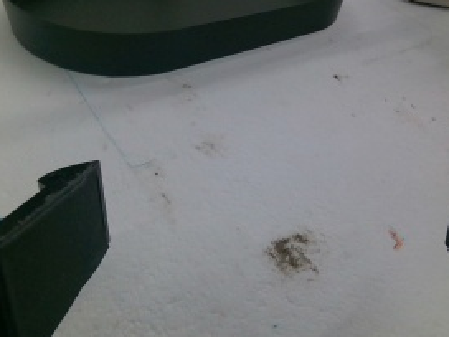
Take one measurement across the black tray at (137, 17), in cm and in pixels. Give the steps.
Physical size ≈ 25.0 cm
Opposite edges: (9, 17), (334, 17)
Size in the image = 334 - 9 = 325 px
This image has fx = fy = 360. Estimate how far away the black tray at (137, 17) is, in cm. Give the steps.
Distance = focal length · physical size / size in the image = 360 · 25.0 / 325 = 27.7 cm
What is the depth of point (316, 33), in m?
0.32
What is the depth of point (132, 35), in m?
0.21
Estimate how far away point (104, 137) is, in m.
0.19
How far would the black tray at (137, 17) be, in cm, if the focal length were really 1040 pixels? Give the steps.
Distance = focal length · physical size / size in the image = 1040 · 25.0 / 325 = 80.0 cm
